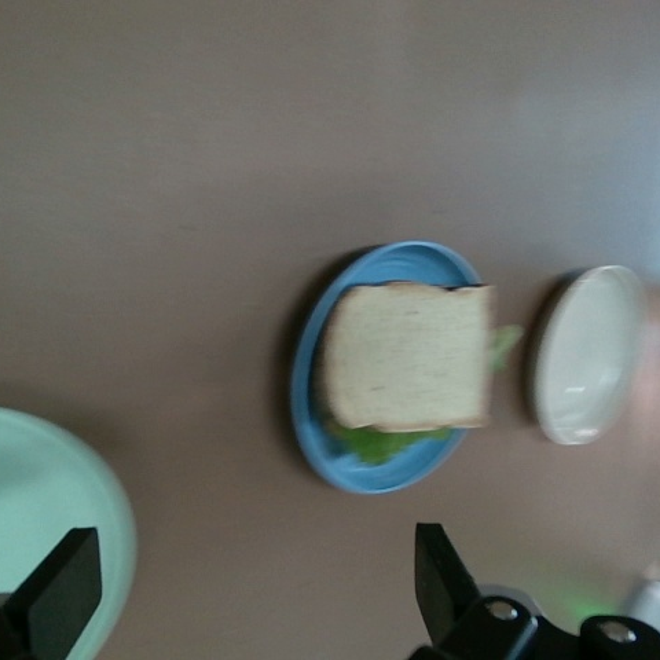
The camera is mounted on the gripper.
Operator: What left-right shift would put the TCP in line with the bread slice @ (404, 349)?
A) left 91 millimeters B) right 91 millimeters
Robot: B)
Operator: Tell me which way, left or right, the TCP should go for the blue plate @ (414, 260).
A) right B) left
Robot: A)
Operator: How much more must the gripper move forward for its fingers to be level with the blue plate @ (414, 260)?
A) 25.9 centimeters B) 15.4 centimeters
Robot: A)
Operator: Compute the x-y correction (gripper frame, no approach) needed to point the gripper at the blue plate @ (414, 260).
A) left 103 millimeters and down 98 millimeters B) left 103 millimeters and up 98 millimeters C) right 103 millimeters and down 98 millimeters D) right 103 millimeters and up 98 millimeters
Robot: D)
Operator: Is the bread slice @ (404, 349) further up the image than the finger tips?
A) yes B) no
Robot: A)
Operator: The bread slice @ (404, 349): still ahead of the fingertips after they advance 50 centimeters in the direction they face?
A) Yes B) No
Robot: B)
